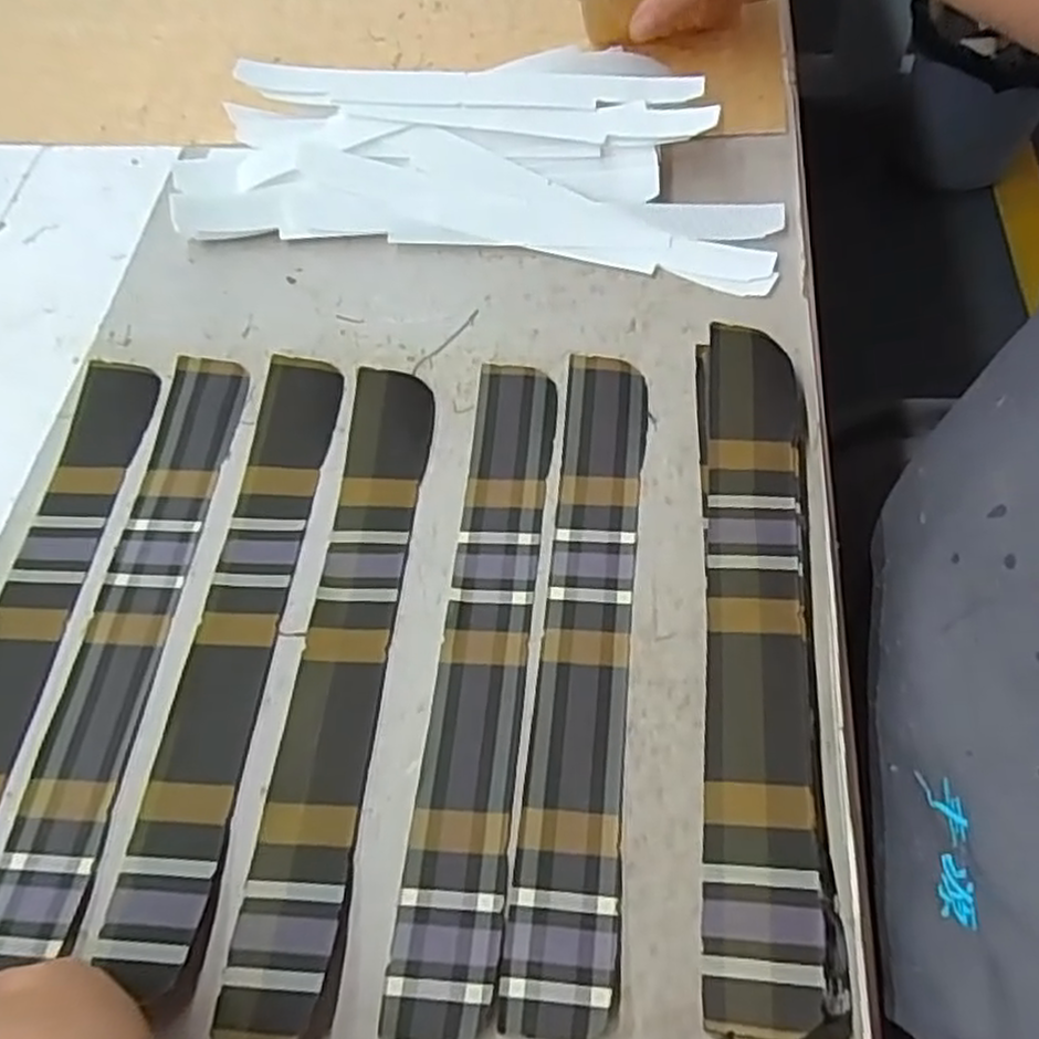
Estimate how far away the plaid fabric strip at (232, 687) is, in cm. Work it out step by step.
Opposite edges: (323, 367), (134, 995)
Real span ~ 27.1 cm
Span in the image = sqrt((323 - 134)**2 + (995 - 367)**2) = 656 px
Focal length ~ 800 px
Distance from the camera = focal length * real span / span in the image = 800 * 27.1 / 656 = 33.0 cm
